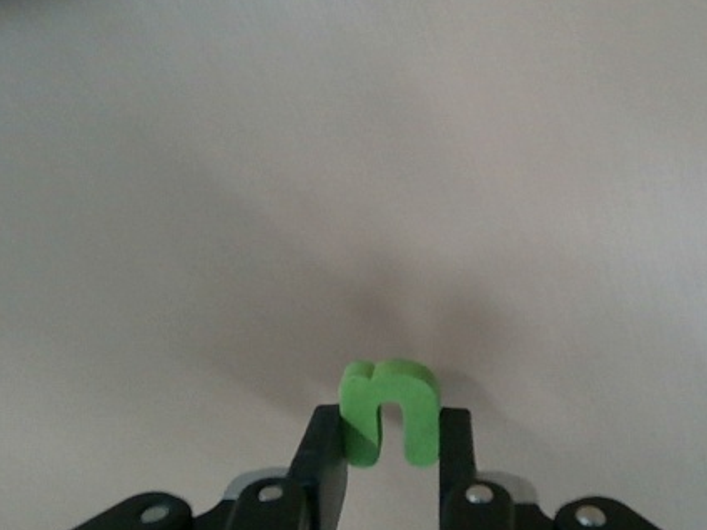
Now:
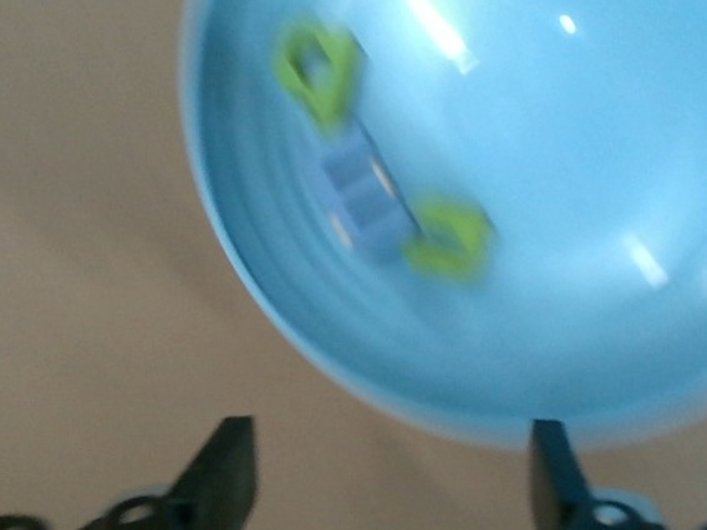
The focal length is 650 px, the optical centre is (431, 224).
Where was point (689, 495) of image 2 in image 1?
[196, 38]
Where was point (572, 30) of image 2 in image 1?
out of view
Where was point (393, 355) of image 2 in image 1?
out of view
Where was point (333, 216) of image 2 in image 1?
out of view
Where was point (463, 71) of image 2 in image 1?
out of view
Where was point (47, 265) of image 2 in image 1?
out of view
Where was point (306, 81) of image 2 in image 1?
out of view
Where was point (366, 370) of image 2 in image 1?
out of view
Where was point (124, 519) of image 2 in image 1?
on the gripper
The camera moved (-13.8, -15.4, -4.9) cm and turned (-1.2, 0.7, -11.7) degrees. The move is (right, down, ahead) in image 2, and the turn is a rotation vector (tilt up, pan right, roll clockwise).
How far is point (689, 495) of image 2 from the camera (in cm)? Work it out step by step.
Same point in image 1: (196, 38)
Lens distortion: small
With the camera's turn undone = (196, 38) rotated by (1.2, -0.7, 11.7) degrees = (230, -23)
Shift in y = -23 - 495 = -518 px
Pixels from centre = -23 - 224 = -247 px
Depth = (focal length * move down - pixels from centre * move ahead) / shift = (650 * (-15.4) - (-247) * (-4.9)) / (-518) = (-10010 - 1210.3) / (-518) = -11220.3 / (-518) = 21.7 cm
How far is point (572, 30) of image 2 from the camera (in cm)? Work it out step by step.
Same point in image 1: out of view, so can't triangulate
Estimated depth ~ 19.6 cm
